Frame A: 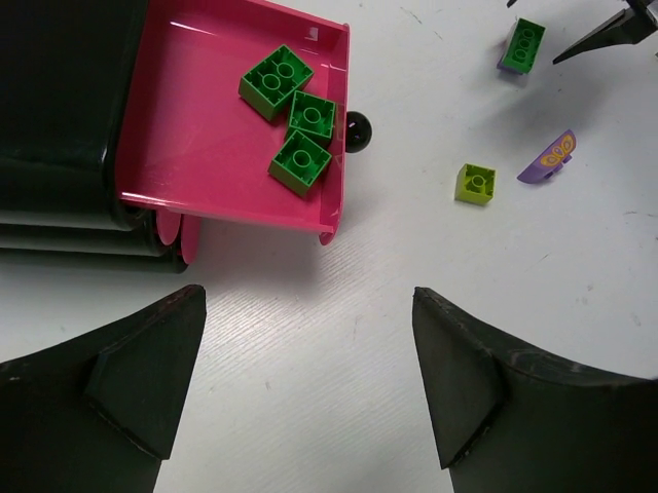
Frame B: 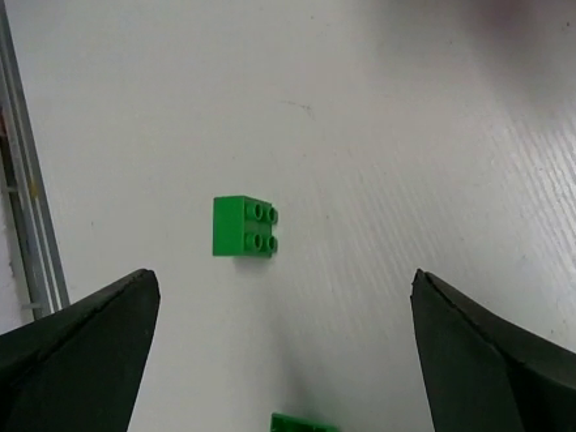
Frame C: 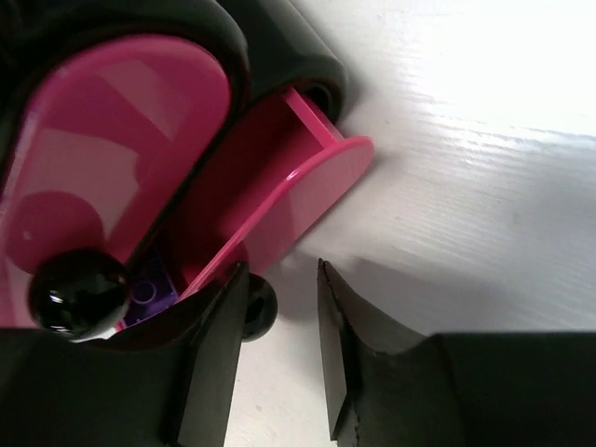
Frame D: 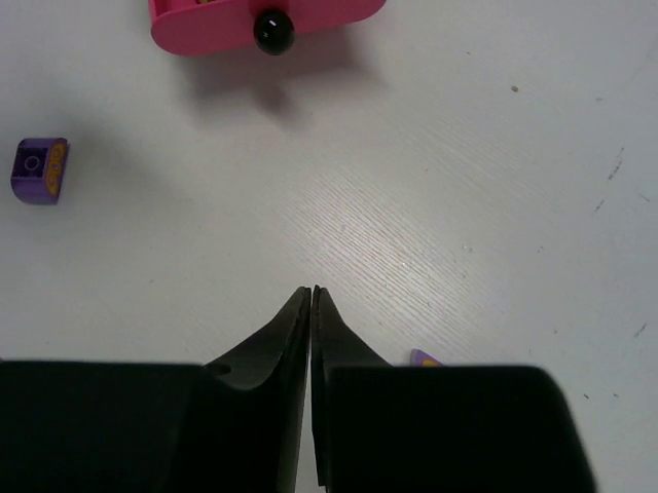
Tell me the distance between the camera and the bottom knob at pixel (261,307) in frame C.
~153 millimetres

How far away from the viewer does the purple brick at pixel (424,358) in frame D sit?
~292 millimetres

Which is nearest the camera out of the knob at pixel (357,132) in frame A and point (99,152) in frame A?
point (99,152) in frame A

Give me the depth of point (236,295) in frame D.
~341 millimetres

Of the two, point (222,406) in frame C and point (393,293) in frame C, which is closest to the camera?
point (222,406) in frame C

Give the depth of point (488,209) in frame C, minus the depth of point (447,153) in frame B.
-121 millimetres

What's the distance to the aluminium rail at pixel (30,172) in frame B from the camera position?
~392 millimetres

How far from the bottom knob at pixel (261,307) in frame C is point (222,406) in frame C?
~54 millimetres

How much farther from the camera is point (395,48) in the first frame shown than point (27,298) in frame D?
117 millimetres

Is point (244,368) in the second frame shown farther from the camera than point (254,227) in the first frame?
no

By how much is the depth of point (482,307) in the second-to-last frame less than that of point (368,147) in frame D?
223 millimetres

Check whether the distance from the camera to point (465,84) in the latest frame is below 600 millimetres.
yes

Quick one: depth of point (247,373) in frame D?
~74 millimetres

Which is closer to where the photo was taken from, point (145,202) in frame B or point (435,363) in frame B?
point (435,363) in frame B

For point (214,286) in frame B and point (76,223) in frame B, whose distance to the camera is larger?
point (76,223) in frame B

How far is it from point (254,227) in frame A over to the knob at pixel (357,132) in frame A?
~153 millimetres

